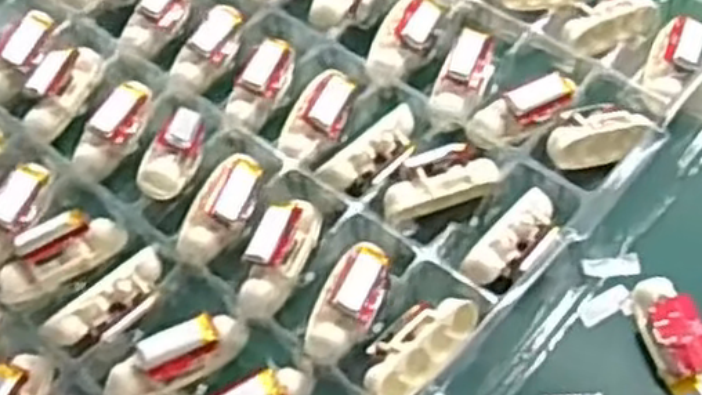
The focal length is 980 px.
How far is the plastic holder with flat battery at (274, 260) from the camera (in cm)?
46.9
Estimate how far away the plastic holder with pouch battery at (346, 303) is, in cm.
45.2
